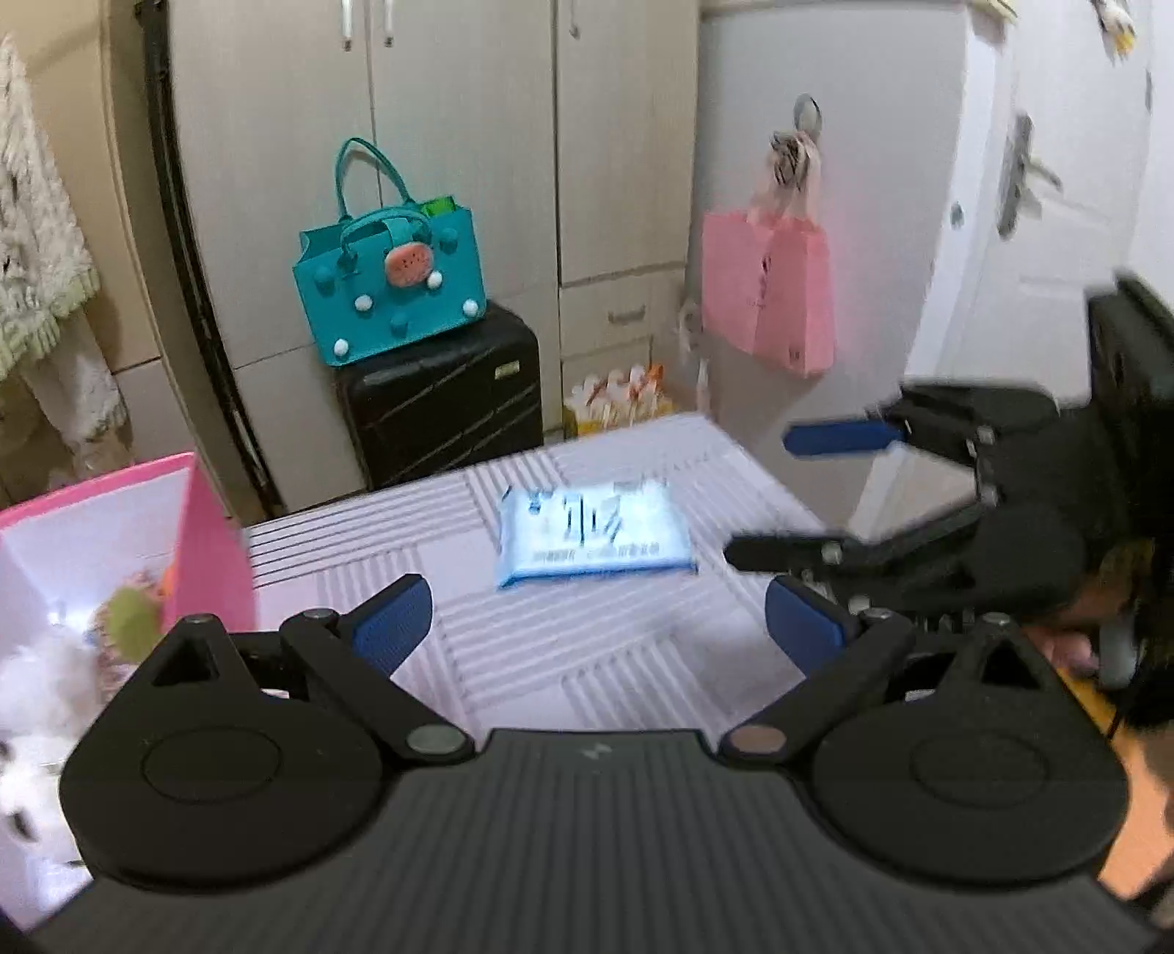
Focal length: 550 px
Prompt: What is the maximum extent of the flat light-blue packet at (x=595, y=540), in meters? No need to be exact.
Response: 0.13 meters

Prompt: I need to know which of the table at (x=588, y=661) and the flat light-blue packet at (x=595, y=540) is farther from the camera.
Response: the flat light-blue packet

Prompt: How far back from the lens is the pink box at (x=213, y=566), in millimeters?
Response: 260 millimeters

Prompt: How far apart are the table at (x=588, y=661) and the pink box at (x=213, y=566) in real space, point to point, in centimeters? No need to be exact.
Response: 23 centimeters

